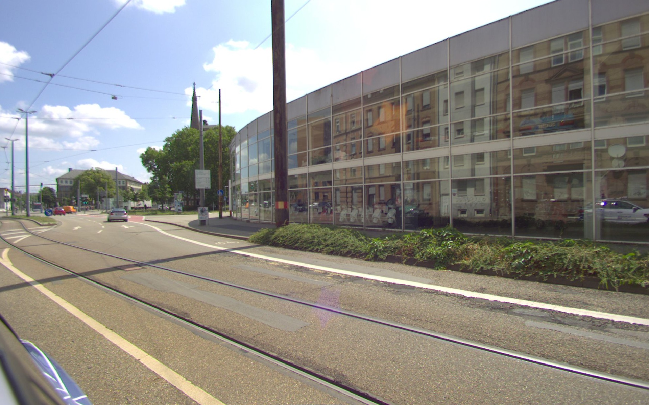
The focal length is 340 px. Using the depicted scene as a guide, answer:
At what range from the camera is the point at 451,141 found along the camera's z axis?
1220 cm

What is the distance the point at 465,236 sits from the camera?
25.3 feet

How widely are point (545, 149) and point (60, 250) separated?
53.6ft

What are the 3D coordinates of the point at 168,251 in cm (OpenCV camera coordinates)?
(-483, 155, 1076)

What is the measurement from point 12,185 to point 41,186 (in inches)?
161

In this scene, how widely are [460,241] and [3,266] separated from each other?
36.4 ft

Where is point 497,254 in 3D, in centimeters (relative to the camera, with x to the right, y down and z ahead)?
(360, 106, 683)

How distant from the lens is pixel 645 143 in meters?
9.50

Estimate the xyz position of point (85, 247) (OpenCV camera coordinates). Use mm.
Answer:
(-8332, 1616, 11996)

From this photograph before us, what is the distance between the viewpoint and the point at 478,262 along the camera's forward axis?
6927mm

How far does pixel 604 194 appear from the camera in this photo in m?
9.70

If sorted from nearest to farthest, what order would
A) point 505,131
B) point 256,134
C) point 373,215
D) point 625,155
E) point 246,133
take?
point 625,155, point 505,131, point 373,215, point 256,134, point 246,133

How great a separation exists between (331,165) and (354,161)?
150 cm

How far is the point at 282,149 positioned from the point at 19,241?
16.3 meters

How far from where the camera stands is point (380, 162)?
1446 centimetres

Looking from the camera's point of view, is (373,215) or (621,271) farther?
(373,215)

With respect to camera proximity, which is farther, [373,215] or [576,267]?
[373,215]

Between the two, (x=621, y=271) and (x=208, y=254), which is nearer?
(x=621, y=271)

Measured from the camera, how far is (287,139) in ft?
78.9

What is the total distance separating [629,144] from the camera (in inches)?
382

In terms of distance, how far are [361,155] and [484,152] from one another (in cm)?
519

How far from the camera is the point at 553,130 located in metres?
10.4

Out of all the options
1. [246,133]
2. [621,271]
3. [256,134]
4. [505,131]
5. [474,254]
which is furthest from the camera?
[246,133]
